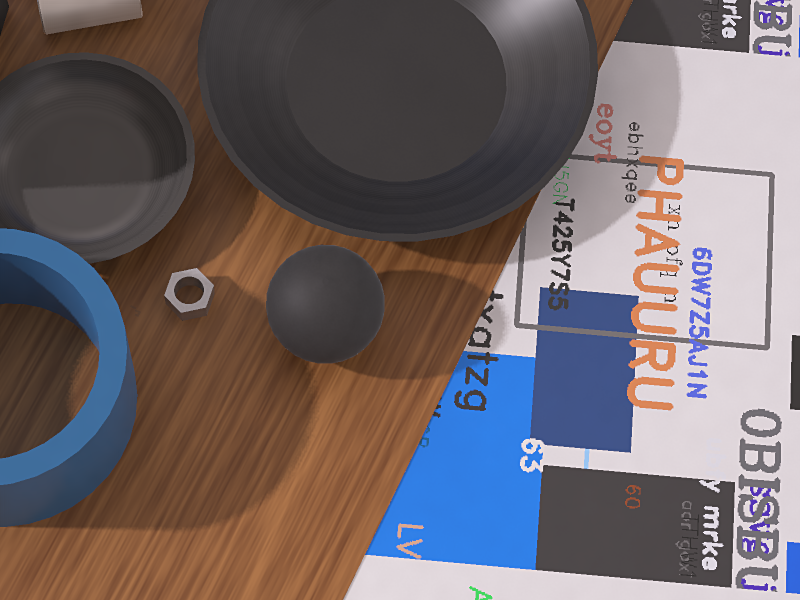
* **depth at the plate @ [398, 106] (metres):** 0.895
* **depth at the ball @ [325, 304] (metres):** 0.823
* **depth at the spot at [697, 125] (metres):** 0.901
